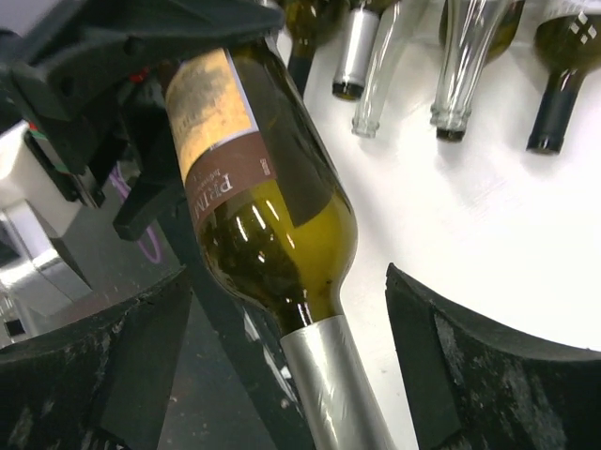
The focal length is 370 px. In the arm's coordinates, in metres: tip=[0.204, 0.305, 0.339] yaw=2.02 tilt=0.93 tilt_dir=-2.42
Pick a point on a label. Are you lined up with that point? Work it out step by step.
Label: pixel (223, 159)
Going straight down, the gripper lands at: (288, 275)
Gap right in the picture ~ -0.027 m
Gap up in the picture ~ 0.048 m
Picture right, in the arm's axes = (cos(yaw), sin(yaw)) = (cos(2.02), sin(2.02)) = (-0.434, 0.901)
Picture up, in the arm's axes = (-sin(yaw), cos(yaw)) = (-0.901, -0.434)
Move = gap right * picture right + gap up * picture up = -0.027 * (-0.434, 0.901) + 0.048 * (-0.901, -0.434) = (-0.032, -0.045) m
Goal = tip + move = (0.204, 0.305) + (-0.032, -0.045) = (0.172, 0.260) m
Distance to move = sqrt((-0.032)**2 + (-0.045)**2) = 0.055 m
Lined up (within 0.02 m)? 0.055 >= 0.02, so no
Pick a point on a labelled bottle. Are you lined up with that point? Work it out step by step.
Labelled bottle: pixel (314, 21)
Going straight down, the gripper lands at: (288, 275)
Gap right in the picture ~ -0.069 m (measured in the arm's xy plane; from this camera angle, the point appears right of the landing spot)
Gap up in the picture ~ 0.258 m
Picture right, in the arm's axes = (cos(yaw), sin(yaw)) = (cos(2.02), sin(2.02)) = (-0.434, 0.901)
Picture up, in the arm's axes = (-sin(yaw), cos(yaw)) = (-0.901, -0.434)
Move = gap right * picture right + gap up * picture up = -0.069 * (-0.434, 0.901) + 0.258 * (-0.901, -0.434) = (-0.203, -0.174) m
Goal = tip + move = (0.204, 0.305) + (-0.203, -0.174) = (0.001, 0.131) m
Distance to move = sqrt((-0.203)**2 + (-0.174)**2) = 0.267 m
Lined up (within 0.02 m)? 0.267 >= 0.02, so no
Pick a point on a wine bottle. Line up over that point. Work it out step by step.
Wine bottle: pixel (362, 22)
Going straight down, the gripper lands at: (288, 275)
Gap right in the picture ~ 0.001 m
Gap up in the picture ~ 0.194 m
Picture right, in the arm's axes = (cos(yaw), sin(yaw)) = (cos(2.02), sin(2.02)) = (-0.434, 0.901)
Picture up, in the arm's axes = (-sin(yaw), cos(yaw)) = (-0.901, -0.434)
Move = gap right * picture right + gap up * picture up = 0.001 * (-0.434, 0.901) + 0.194 * (-0.901, -0.434) = (-0.175, -0.083) m
Goal = tip + move = (0.204, 0.305) + (-0.175, -0.083) = (0.029, 0.222) m
Distance to move = sqrt((-0.175)**2 + (-0.083)**2) = 0.194 m
Lined up before moving (within 0.02 m)? 0.194 >= 0.02, so no
